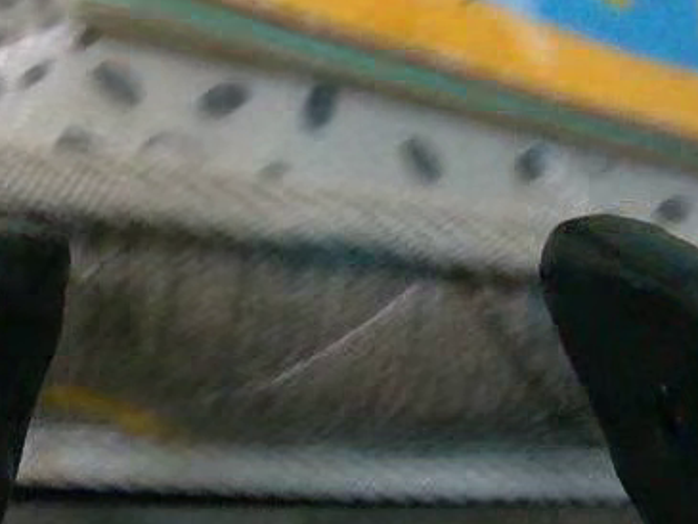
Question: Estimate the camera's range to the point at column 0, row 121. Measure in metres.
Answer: 0.101 m

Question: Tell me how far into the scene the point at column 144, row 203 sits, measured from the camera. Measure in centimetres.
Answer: 10.2 cm

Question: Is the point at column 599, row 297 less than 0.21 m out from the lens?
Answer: Yes

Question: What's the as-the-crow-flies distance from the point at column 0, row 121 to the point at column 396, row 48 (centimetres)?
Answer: 6.1 cm

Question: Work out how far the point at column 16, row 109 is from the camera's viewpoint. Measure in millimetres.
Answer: 102 mm

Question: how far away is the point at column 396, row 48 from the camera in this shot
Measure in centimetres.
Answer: 12.3 cm

